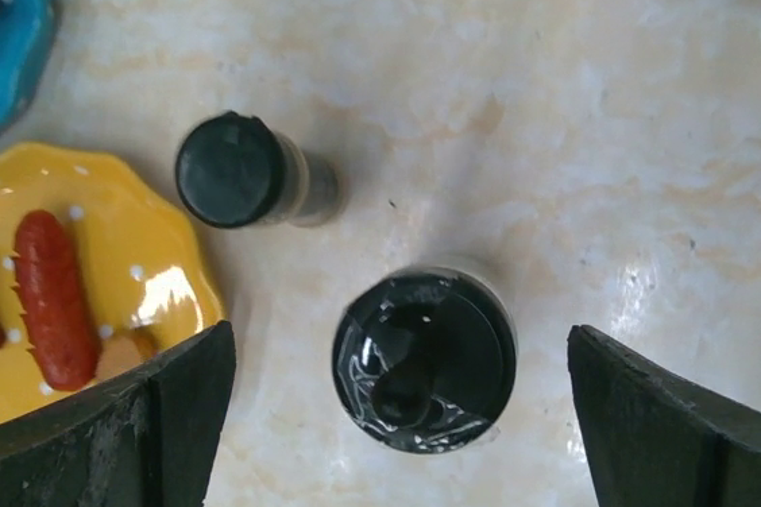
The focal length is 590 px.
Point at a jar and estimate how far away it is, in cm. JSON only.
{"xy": [254, 181], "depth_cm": 20.1}
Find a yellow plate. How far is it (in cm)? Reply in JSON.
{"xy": [151, 290], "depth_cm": 31.3}
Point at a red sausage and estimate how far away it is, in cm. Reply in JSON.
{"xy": [47, 275], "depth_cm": 29.5}
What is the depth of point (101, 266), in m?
0.32
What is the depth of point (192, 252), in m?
0.30
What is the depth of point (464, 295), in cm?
18.9
